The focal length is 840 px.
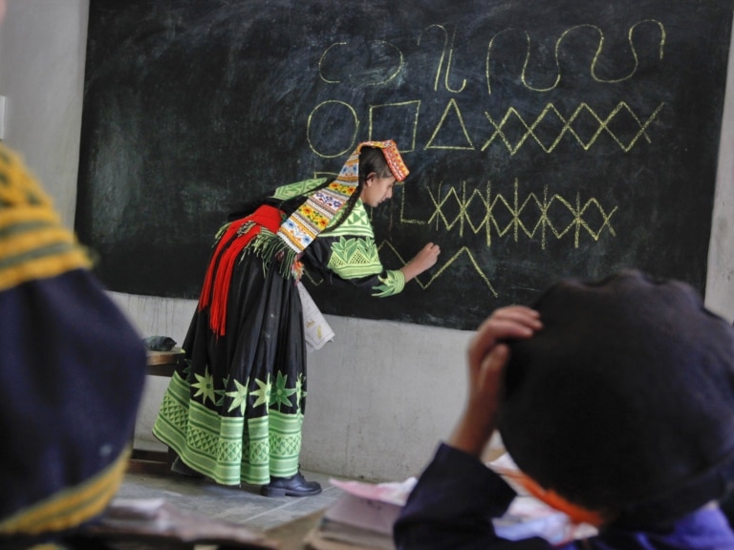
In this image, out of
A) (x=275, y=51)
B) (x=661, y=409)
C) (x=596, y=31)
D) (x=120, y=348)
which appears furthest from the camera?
(x=275, y=51)

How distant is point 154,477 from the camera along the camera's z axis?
13.3 feet

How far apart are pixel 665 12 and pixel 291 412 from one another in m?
2.35

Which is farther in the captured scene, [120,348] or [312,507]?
[312,507]

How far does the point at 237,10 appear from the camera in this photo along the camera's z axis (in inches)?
181

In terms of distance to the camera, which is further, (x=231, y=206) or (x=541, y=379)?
(x=231, y=206)

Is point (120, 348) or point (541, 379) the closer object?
point (120, 348)

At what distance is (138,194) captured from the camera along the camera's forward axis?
4909 millimetres

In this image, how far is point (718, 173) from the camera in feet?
11.2

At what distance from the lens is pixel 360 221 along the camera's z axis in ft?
12.4

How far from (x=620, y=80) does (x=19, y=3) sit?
3894mm

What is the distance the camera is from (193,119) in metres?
4.72

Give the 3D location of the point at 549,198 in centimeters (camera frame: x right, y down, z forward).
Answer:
(81, -34, 376)

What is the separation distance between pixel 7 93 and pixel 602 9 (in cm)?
384

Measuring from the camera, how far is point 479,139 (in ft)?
12.9

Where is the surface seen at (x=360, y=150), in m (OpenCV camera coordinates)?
(-0.03, -0.57, 3.83)

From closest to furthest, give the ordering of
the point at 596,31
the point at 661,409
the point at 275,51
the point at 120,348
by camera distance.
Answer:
1. the point at 120,348
2. the point at 661,409
3. the point at 596,31
4. the point at 275,51

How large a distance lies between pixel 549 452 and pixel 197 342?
10.4 ft

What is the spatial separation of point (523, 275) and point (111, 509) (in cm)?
315

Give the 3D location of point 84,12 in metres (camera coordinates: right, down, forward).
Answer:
(-1.76, -1.63, 5.15)

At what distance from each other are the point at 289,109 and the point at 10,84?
7.29 feet

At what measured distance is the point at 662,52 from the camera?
352 centimetres

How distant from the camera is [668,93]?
3.51 metres
